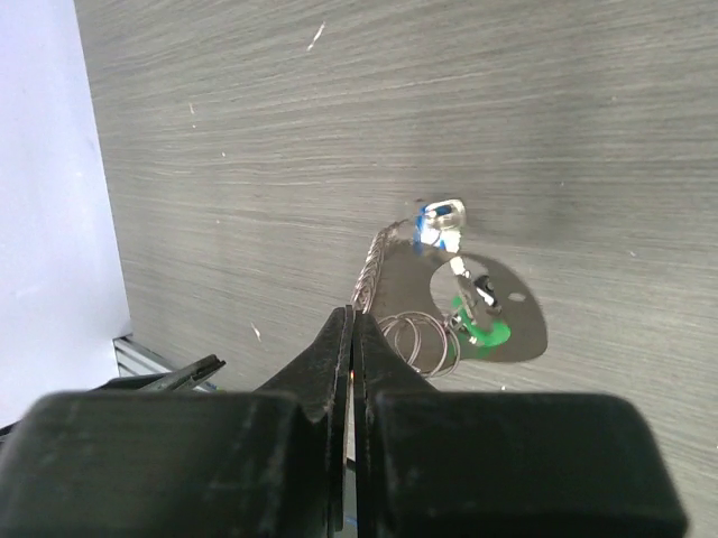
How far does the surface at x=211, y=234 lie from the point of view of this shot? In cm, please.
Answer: 48.0 cm.
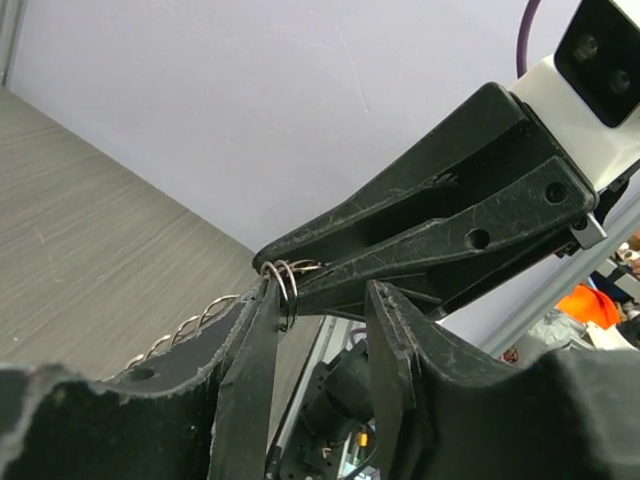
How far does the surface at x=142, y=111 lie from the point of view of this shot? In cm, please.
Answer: 77.9 cm.
